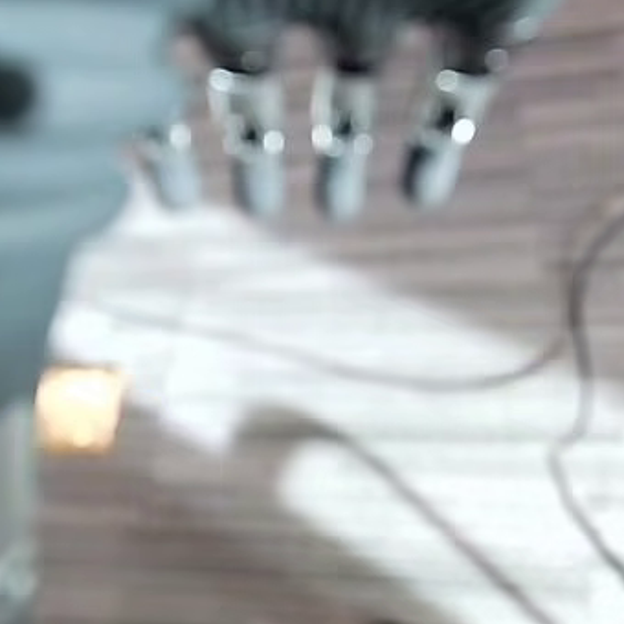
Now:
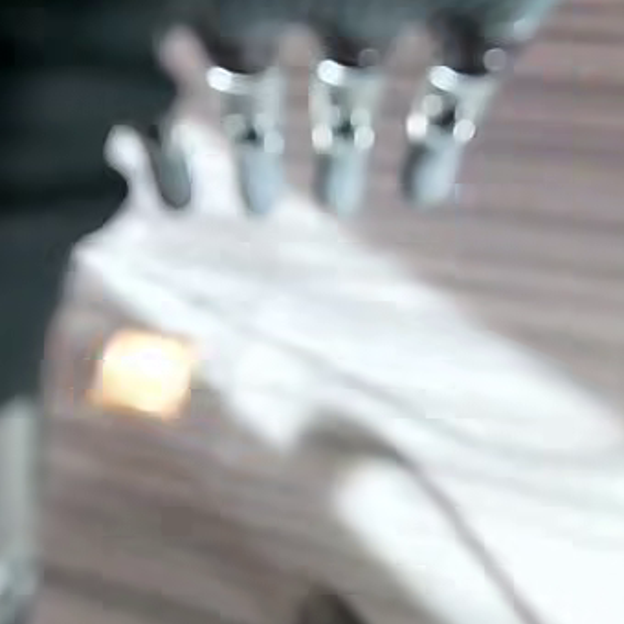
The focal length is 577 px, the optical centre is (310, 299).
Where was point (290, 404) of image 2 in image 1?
[223, 408]
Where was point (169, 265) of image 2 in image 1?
[85, 298]
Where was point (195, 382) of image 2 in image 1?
[125, 408]
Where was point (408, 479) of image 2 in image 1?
[344, 452]
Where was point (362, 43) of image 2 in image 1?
on the gripper
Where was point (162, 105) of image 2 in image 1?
on the gripper
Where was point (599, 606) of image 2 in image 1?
[536, 531]
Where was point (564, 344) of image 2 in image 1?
[469, 293]
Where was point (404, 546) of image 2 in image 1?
[349, 516]
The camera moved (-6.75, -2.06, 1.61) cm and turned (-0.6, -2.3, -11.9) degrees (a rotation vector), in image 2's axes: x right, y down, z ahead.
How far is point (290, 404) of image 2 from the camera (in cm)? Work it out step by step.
Same point in image 1: (223, 408)
Lens distortion: small
With the camera's turn undone = (223, 408) rotated by (0.6, 2.3, 11.9) degrees = (227, 383)
Parallax in x = 227 − 290 = -63 px
Pixels from centre = 227 − 310 = -83 px
Depth = (focal length × move right − pixels from centre × move ahead) / parallax = (577 × (-6.75) − (-83) × 1.61) / (-63) = (-3894.75 − (-133.63)) / (-63) = -3761.12 / (-63) = 59.7 cm
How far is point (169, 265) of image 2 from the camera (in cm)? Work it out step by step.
Same point in image 1: (85, 298)
Lens distortion: small
With the camera's turn undone = (85, 298) rotated by (0.6, 2.3, 11.9) degrees = (117, 249)
Parallax in x = 117 − 169 = -52 px
Pixels from centre = 117 − 310 = -193 px
Depth = (focal length × move right − pixels from centre × move ahead) / parallax = (577 × (-6.75) − (-193) × 1.61) / (-52) = (-3894.75 − (-310.73)) / (-52) = -3584.02 / (-52) = 68.9 cm
